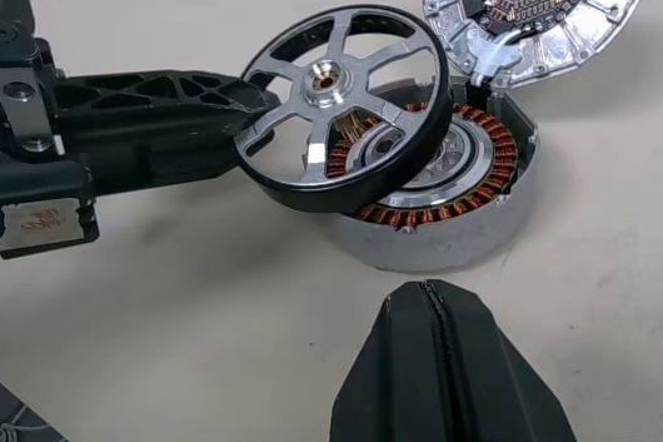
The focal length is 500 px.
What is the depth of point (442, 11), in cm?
21.5
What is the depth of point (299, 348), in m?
0.177
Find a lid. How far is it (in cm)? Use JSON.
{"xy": [519, 11], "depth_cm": 20.0}
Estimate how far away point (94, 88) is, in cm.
16.0
